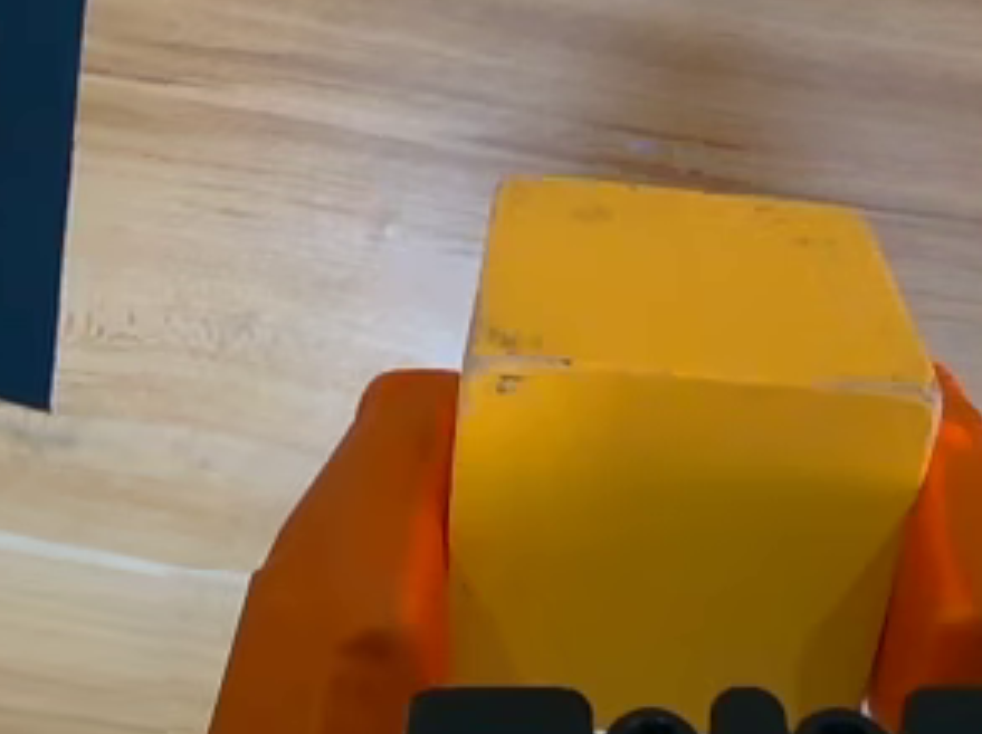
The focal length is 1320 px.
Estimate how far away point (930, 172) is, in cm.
23.9
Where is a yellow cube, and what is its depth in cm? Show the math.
Pixel: (698, 420)
Edges: (456, 435), (919, 483)
Span in pixels = √((919 - 456)² + (483 - 435)²) = 465 px
True span ≈ 4.3 cm
Depth = focal length · true span / span in pixels = 1320 · 4.3 / 465 = 12.2 cm
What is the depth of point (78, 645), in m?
0.270
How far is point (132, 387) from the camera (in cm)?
25.6
